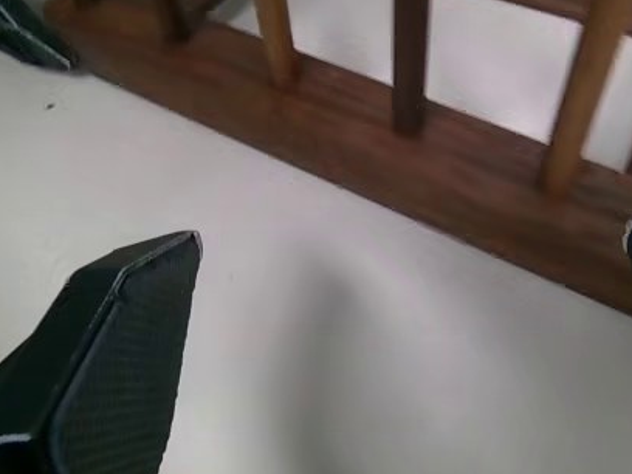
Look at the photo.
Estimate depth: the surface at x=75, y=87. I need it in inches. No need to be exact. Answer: Maybe 8 in.
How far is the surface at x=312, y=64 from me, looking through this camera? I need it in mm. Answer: Around 176 mm.
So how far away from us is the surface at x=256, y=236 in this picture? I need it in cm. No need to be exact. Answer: Estimated at 17 cm.
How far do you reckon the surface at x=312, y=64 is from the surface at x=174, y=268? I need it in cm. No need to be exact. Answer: 10 cm
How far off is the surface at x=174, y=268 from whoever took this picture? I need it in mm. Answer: Estimated at 92 mm.
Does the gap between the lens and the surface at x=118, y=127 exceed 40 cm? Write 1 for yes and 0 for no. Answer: 0
